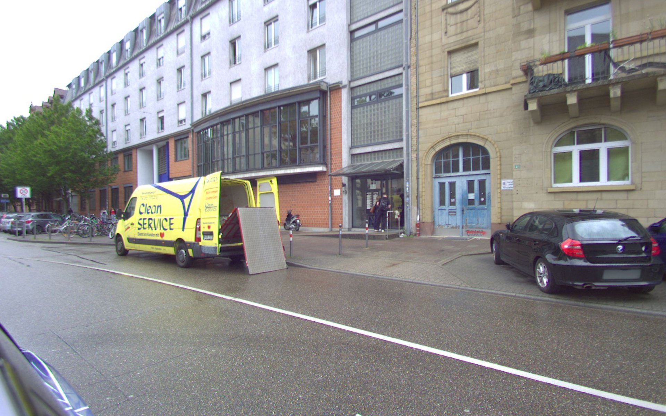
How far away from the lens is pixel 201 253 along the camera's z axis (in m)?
8.88

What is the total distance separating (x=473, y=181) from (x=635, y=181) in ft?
15.6

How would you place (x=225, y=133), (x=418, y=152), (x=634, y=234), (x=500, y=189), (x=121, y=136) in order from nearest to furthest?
1. (x=634, y=234)
2. (x=500, y=189)
3. (x=418, y=152)
4. (x=225, y=133)
5. (x=121, y=136)

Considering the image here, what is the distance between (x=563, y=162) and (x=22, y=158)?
43.5 metres

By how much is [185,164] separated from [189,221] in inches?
782

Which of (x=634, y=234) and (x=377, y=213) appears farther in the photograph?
(x=377, y=213)

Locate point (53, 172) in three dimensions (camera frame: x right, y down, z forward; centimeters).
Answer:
(-2312, -282, 2916)

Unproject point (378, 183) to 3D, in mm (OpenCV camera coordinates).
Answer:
(2670, -1187, 18208)

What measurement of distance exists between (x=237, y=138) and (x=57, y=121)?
78.3 ft

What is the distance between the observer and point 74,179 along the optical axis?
30118mm

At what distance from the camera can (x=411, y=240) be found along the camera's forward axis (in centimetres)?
1370

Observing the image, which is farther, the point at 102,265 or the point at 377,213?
the point at 377,213

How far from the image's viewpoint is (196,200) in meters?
9.10

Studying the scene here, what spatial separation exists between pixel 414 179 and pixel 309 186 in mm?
6118

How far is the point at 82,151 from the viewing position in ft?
99.6

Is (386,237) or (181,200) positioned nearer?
(181,200)

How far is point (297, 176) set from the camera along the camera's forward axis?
63.2ft

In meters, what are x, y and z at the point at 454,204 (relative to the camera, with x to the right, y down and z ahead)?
(5.09, -0.08, 13.95)

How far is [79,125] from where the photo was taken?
32054mm

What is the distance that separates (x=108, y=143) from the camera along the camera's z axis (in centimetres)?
3789

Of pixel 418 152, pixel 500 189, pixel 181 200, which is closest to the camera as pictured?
pixel 181 200

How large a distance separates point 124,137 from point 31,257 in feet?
87.4

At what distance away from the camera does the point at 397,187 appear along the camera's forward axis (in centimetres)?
1756
